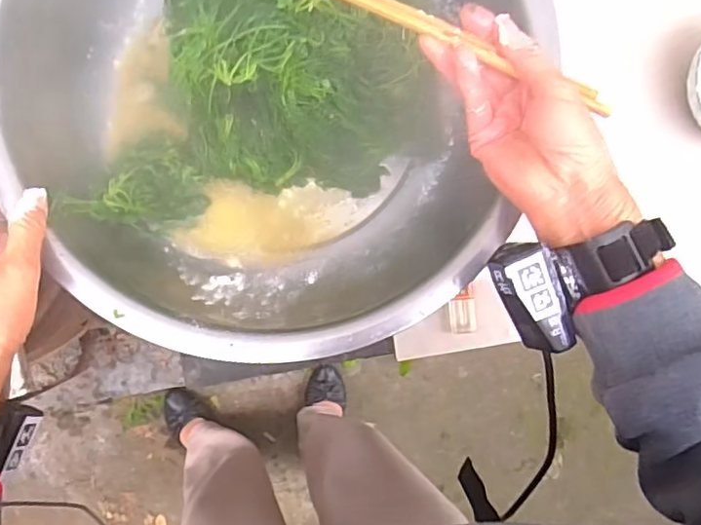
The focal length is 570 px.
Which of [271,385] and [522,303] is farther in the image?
[271,385]

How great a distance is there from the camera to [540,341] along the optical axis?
1.161 ft

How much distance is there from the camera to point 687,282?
33.0 cm

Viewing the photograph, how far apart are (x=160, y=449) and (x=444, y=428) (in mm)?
672

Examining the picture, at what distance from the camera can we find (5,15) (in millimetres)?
403

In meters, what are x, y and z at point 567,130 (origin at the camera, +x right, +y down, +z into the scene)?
(0.129, -0.079, 0.334)

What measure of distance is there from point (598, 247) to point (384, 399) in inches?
43.42

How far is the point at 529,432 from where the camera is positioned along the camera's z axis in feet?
4.658

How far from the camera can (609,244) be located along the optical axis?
334 millimetres

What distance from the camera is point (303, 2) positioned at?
0.348 metres

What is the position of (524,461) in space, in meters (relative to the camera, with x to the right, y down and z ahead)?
(0.429, 0.491, 1.433)

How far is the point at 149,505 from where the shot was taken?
4.382 feet

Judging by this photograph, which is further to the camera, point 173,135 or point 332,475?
point 332,475

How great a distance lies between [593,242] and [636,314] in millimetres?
47

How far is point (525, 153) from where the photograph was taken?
359 millimetres

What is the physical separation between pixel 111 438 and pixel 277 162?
1080 mm

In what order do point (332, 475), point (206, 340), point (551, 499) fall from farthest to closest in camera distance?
point (551, 499)
point (332, 475)
point (206, 340)

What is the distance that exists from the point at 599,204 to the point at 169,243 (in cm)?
34.9

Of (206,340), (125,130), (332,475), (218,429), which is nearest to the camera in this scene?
(206,340)

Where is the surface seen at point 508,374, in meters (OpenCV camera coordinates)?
(0.380, 0.269, 1.385)

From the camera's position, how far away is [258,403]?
52.74 inches

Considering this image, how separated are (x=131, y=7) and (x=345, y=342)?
0.350 m

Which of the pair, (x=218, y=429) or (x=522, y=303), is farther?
(x=218, y=429)
